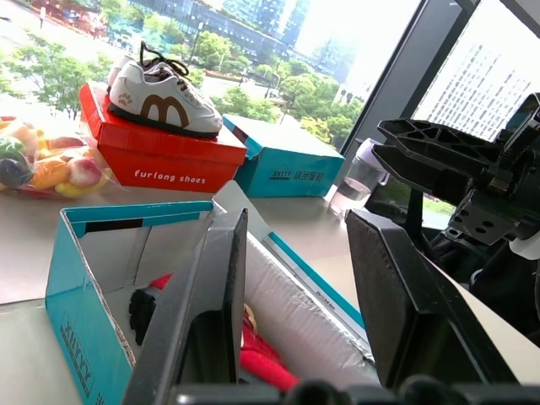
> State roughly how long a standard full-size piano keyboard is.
A standard 88-key piano keyboard is roughly 1.2 meters long.
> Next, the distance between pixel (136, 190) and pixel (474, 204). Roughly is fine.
15 inches
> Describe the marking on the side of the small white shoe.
A brown, M-like curved shape
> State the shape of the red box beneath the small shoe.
Rectangular box
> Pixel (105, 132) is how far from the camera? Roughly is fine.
15 inches
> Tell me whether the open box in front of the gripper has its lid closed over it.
No, the box is open and its inside can be seen.
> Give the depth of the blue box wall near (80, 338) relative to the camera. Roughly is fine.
8 inches
